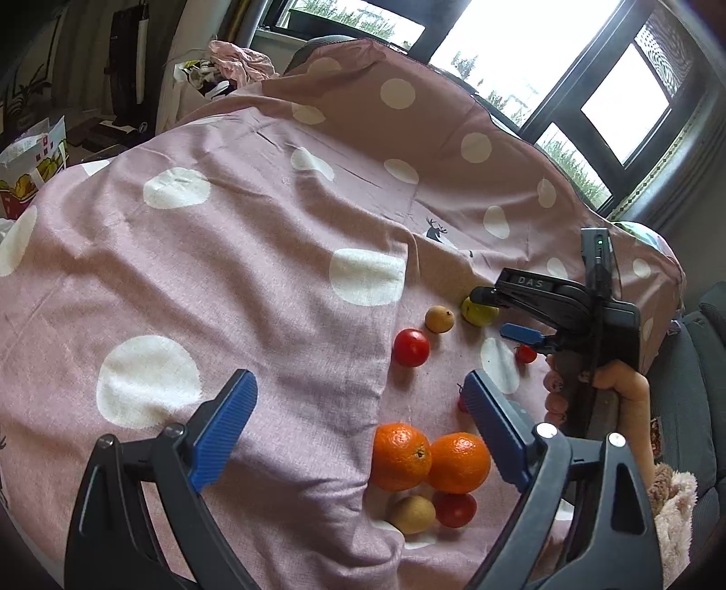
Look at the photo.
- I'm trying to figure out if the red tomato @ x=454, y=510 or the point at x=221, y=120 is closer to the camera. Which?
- the red tomato @ x=454, y=510
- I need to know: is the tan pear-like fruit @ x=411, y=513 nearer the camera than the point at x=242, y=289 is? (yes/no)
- yes
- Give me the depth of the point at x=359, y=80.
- 41.8 cm
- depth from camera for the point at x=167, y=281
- 15.5 cm
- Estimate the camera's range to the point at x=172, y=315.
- 14.6 cm
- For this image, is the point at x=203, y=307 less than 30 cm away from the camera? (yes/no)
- yes
